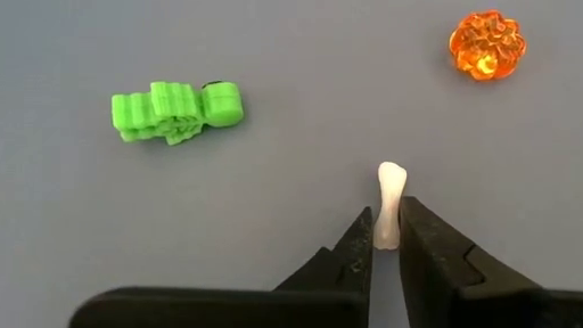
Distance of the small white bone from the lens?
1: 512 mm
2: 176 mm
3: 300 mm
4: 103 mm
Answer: 4: 103 mm
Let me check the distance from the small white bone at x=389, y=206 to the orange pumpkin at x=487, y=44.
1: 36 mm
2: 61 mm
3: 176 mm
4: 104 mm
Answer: 2: 61 mm
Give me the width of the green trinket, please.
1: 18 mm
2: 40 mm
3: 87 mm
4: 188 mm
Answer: 1: 18 mm
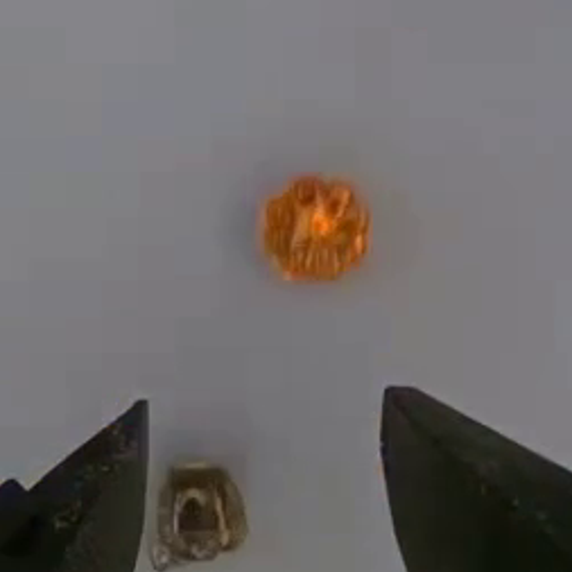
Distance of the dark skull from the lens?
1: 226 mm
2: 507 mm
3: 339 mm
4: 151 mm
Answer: 4: 151 mm
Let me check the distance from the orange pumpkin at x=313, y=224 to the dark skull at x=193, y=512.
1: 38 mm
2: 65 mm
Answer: 2: 65 mm
